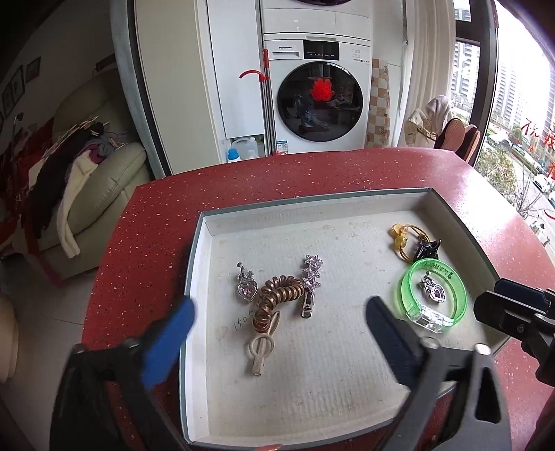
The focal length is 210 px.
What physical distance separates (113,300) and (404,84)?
69.17 inches

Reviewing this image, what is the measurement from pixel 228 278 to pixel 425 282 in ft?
0.626

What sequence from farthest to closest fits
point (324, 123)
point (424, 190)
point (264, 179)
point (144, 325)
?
1. point (324, 123)
2. point (264, 179)
3. point (424, 190)
4. point (144, 325)

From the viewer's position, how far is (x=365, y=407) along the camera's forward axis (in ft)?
0.359

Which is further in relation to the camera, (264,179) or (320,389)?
(264,179)

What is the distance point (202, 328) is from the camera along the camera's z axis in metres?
0.157

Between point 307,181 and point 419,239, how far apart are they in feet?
0.578

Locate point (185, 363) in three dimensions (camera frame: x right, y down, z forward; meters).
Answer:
(-0.063, 0.084, 0.115)

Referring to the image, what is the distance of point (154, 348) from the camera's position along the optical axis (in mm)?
66

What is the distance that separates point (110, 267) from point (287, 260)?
23.1 centimetres

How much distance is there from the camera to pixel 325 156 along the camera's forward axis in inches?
14.28

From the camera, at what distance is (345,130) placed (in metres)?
1.127

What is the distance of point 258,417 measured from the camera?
111mm

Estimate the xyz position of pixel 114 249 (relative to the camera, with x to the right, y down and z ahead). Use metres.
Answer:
(-0.235, 0.017, 0.239)

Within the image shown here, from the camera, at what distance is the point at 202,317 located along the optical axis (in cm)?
16.4

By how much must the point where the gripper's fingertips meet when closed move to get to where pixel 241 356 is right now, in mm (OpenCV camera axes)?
(-30, 57, 15)

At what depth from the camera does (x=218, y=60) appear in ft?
2.588

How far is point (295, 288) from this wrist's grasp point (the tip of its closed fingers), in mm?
34

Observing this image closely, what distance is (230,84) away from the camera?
35.62 inches

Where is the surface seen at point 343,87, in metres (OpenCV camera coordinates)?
(0.348, -0.823, 0.931)

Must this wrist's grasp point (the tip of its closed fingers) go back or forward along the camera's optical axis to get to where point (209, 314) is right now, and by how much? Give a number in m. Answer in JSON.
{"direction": "forward", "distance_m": 0.040}

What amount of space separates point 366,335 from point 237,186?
260 millimetres

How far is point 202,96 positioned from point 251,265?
32.12 inches

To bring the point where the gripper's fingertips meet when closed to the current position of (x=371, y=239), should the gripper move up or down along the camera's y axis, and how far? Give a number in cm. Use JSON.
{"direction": "up", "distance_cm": 3.3}

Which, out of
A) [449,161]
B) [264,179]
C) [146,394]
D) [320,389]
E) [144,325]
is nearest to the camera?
[146,394]

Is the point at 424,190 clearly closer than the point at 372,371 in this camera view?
No

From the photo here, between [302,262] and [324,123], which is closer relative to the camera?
[302,262]
